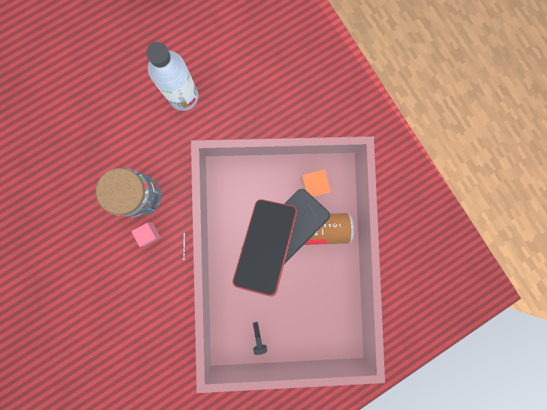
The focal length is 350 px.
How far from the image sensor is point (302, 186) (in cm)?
63.7

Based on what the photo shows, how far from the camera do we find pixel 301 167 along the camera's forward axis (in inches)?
25.50

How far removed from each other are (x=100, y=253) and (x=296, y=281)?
0.355m

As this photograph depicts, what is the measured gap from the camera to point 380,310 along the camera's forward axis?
0.570 m

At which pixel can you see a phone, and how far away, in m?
[265, 247], 0.558 m

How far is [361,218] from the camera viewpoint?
2.047ft

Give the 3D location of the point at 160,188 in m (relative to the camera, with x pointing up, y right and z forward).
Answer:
(0.030, -0.203, 0.632)

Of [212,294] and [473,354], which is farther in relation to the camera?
[473,354]

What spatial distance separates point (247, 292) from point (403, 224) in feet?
1.029

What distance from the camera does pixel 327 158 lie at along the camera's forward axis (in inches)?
25.61

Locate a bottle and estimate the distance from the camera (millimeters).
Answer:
(171, 76), 518 millimeters

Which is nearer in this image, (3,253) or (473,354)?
(3,253)

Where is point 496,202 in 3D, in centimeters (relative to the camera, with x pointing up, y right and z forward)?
(0.9, 85.5, 134.7)

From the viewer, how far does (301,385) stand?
55.9 centimetres

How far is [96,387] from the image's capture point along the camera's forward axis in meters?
0.618

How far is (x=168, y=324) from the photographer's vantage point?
0.628 meters

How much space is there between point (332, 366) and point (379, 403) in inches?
7.48

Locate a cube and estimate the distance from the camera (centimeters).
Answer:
(315, 183), 60.6 centimeters

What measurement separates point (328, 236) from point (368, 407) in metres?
0.388
